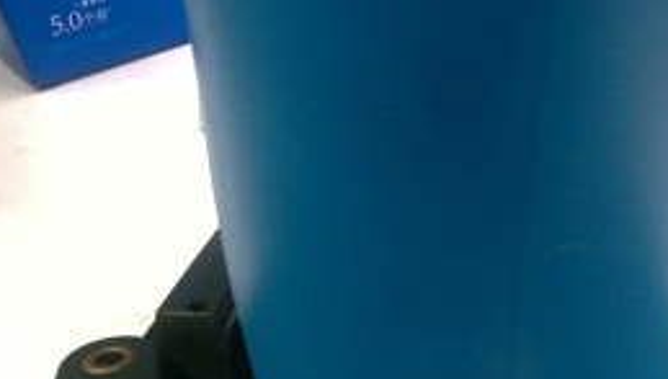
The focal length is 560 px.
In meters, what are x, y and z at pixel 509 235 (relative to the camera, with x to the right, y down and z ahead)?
(0.015, 0.004, 0.047)

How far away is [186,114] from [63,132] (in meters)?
0.071

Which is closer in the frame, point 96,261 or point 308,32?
point 308,32

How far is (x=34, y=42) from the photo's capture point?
37.6 centimetres

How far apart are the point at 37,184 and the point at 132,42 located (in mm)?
153

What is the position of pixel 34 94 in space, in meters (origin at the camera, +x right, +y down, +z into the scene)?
(-0.197, -0.062, 0.386)

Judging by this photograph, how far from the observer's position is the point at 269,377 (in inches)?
2.76

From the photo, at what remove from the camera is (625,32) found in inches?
1.62

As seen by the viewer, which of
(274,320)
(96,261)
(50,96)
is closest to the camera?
(274,320)

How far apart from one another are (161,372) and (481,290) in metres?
0.043

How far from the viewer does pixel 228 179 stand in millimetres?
62

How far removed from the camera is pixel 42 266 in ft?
0.776

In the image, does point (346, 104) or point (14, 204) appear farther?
point (14, 204)

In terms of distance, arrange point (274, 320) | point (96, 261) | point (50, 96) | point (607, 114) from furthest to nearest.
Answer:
1. point (50, 96)
2. point (96, 261)
3. point (274, 320)
4. point (607, 114)

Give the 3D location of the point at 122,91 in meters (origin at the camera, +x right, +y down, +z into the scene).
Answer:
(-0.134, -0.062, 0.371)

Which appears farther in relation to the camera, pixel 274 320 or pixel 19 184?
pixel 19 184

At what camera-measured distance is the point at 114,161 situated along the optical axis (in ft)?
0.986

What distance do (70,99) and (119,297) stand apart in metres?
0.205

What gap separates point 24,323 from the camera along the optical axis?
21.2 centimetres

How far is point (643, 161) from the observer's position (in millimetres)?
46

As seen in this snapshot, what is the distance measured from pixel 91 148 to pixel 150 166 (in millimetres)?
46

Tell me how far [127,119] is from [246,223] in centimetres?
30.1

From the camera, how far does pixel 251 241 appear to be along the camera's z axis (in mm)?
62
